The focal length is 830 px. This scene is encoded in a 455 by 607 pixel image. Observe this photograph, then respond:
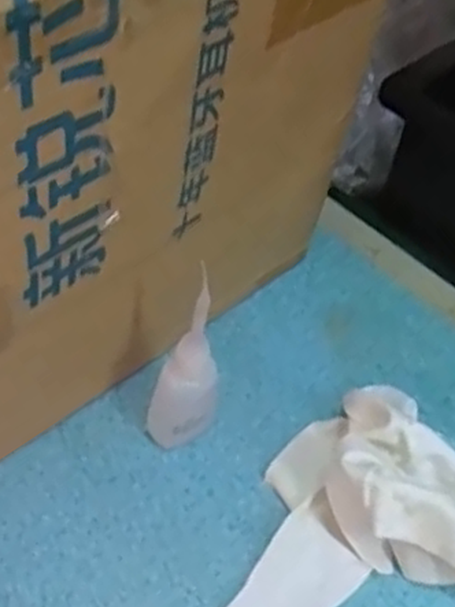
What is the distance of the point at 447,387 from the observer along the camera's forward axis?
1.465 feet

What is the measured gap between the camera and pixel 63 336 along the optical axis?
0.344m

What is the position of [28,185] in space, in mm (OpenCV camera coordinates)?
(-64, -38, 266)

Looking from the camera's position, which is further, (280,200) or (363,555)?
(280,200)

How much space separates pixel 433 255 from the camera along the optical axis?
513 millimetres

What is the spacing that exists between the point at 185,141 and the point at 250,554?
0.596 ft

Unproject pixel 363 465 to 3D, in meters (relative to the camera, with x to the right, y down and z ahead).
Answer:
(0.059, 0.070, 0.358)

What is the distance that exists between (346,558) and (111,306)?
15.5cm

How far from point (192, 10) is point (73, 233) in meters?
0.086

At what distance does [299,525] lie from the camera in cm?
37.2

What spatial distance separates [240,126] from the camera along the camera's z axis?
0.341 metres

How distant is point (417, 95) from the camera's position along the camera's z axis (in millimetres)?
480

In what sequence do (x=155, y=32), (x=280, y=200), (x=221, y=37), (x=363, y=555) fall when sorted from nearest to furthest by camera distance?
(x=155, y=32), (x=221, y=37), (x=363, y=555), (x=280, y=200)

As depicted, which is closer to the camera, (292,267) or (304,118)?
(304,118)

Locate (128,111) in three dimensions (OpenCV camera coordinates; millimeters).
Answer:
(-33, -64, 281)

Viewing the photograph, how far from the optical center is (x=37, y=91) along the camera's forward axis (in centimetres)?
24.4

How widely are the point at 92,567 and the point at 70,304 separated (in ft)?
0.383

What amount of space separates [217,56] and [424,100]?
0.701 ft

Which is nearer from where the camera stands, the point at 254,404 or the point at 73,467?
the point at 73,467

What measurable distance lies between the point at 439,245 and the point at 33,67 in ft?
1.072

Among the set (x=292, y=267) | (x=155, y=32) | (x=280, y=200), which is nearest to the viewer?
(x=155, y=32)

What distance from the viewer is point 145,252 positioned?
35.2 cm

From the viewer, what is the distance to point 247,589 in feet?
1.148
